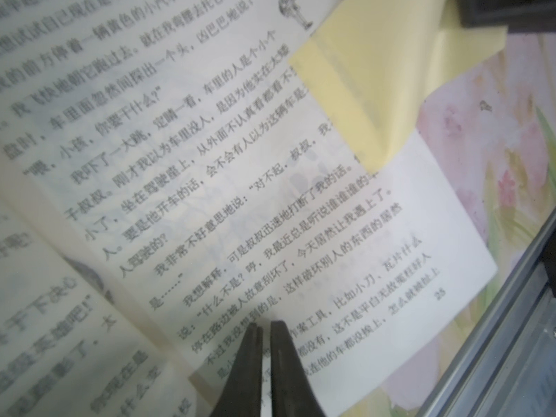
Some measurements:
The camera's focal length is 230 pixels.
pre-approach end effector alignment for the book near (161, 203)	Left 4 cm / up 5 cm
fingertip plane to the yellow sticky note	6 cm
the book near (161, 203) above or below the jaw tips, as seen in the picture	Above
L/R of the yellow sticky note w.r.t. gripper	Right
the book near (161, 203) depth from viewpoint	8 cm
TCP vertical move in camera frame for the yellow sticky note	Up
